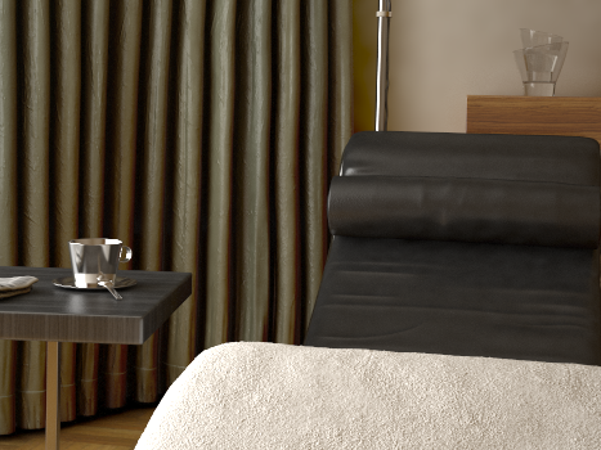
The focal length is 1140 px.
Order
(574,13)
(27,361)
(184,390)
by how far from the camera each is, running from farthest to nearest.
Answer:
1. (574,13)
2. (27,361)
3. (184,390)

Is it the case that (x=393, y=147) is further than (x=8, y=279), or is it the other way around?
(x=393, y=147)

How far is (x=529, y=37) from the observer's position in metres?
3.14

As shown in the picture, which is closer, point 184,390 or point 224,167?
point 184,390

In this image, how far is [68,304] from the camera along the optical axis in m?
1.82

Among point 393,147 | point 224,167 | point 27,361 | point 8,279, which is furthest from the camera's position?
point 224,167

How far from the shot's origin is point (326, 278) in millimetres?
2388

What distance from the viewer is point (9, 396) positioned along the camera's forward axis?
9.32ft

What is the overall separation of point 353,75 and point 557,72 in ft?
2.28

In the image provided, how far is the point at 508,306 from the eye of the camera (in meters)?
2.26

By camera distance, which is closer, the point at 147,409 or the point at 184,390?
the point at 184,390

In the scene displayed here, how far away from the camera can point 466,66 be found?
3.50 m

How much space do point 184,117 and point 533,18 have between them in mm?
1123

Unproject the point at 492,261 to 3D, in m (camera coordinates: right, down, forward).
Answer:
(0.40, 0.08, 2.38)

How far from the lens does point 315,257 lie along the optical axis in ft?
10.9

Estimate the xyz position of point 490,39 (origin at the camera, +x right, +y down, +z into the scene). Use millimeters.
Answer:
(585, -572, 3479)

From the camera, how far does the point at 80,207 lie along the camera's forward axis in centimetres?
301

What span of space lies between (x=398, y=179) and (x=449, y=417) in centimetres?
110

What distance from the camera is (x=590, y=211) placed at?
2.29 meters

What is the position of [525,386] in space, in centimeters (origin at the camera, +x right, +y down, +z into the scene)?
(28, 20, 141)

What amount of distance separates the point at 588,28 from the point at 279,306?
1.25 meters

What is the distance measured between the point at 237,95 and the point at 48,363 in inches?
47.8

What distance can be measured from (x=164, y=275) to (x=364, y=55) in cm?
160
